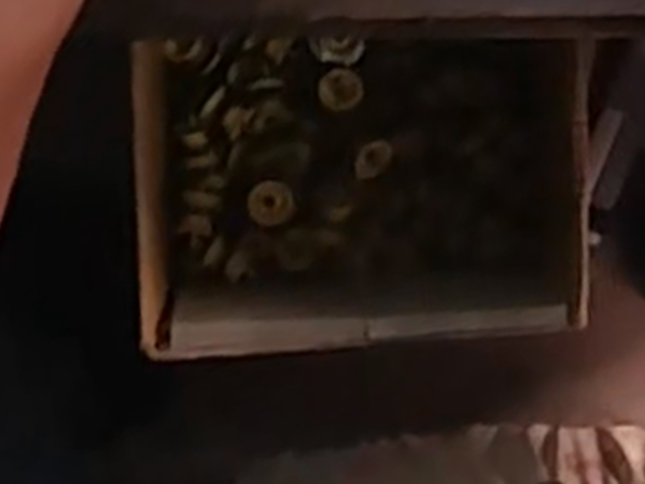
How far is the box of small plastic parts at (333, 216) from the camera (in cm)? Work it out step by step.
Opposite edges: (134, 190), (587, 190)
Actual size: about 25.7 cm
Size in the image = 587 - 134 = 453 px
Focal length: about 1270 px
Depth = focal length * actual size / size in the image = 1270 * 25.7 / 453 = 72.1 cm
